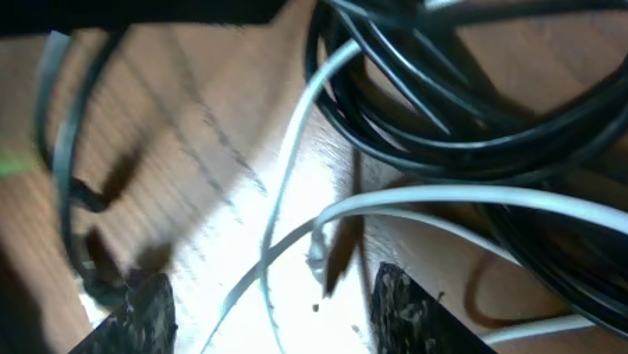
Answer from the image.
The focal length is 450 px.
Weighing pixel (x=91, y=243) against pixel (x=447, y=7) for camera distance, the nearer is pixel (x=447, y=7).
Straight-line distance, pixel (x=417, y=201) to pixel (x=325, y=332): 2.0 in.
The camera is separated from pixel (x=325, y=332) by 5.7 in.
The estimated depth of pixel (x=268, y=333) from the camera is 6.0 in.
The camera sees pixel (x=417, y=201) at a depth of 5.1 in.
The depth at pixel (x=387, y=258) is 5.4 in.
